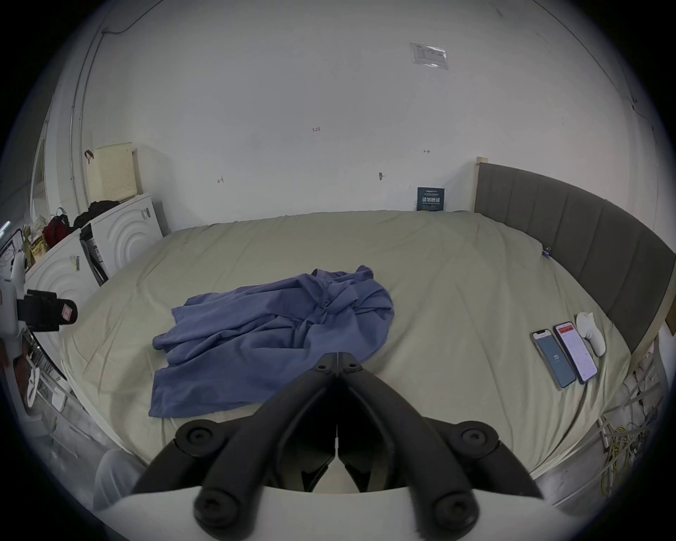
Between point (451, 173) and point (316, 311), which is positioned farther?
point (451, 173)

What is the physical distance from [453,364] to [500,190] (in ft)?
3.025

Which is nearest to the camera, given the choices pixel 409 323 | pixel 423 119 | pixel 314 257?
pixel 409 323

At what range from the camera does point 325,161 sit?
996 millimetres

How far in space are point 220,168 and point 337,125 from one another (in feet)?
2.477

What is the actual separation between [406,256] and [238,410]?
1.769 feet

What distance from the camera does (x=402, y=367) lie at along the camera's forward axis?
27.4 centimetres

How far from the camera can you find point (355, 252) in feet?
1.965

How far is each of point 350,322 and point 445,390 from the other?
188 mm

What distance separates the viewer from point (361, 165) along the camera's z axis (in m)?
1.002

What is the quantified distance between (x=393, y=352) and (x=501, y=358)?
19.8 centimetres

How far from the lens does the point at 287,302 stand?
0.365 meters

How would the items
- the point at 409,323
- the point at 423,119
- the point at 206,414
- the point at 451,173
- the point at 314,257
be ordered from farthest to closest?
the point at 451,173, the point at 423,119, the point at 314,257, the point at 409,323, the point at 206,414

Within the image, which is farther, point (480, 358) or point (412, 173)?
point (412, 173)

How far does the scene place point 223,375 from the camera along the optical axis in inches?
9.48

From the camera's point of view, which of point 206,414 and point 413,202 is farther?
point 413,202

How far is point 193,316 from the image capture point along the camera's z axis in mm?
365

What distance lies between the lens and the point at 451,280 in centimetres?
44.1

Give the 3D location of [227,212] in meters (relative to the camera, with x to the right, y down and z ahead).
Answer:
(-0.727, -0.383, 1.152)

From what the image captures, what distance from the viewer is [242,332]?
12.73 inches

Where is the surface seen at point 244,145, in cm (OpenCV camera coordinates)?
(-54.6, -73.4, 93.9)

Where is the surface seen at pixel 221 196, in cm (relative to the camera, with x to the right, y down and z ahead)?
(-75.2, -48.4, 109.7)

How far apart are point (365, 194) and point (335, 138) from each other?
36.2cm
